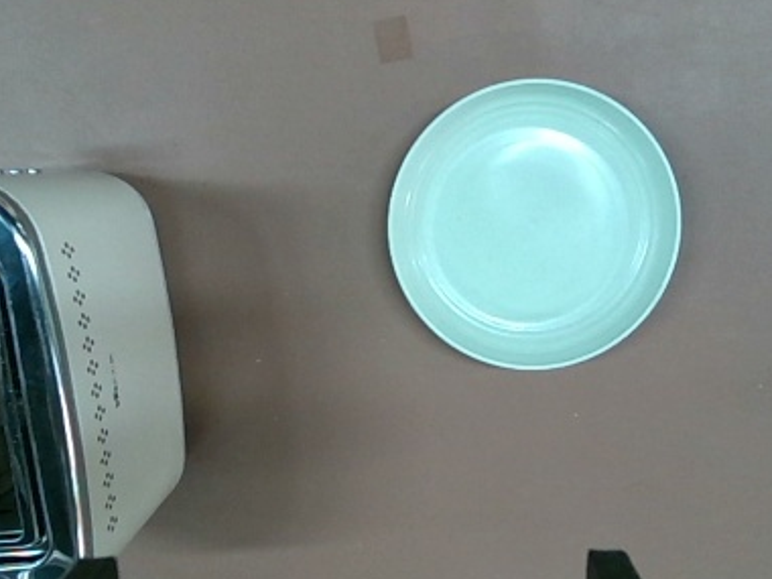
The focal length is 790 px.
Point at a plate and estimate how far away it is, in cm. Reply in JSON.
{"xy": [535, 212], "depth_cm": 55.1}
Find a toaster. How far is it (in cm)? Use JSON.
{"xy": [11, 279], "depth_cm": 39.1}
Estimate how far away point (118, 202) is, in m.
0.512
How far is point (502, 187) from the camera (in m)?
0.549
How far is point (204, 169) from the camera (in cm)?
56.2
